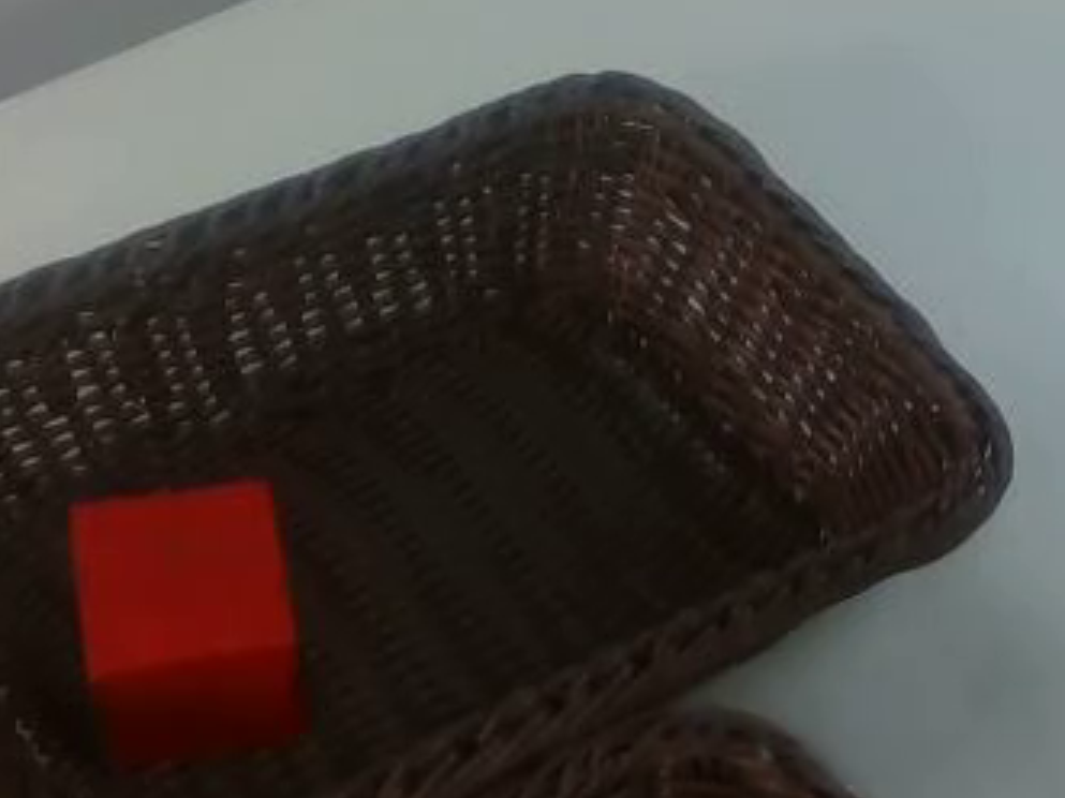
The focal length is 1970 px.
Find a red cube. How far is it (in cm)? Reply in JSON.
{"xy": [191, 648], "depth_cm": 46.4}
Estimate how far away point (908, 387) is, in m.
0.531
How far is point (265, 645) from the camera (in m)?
0.466
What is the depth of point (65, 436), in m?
0.549
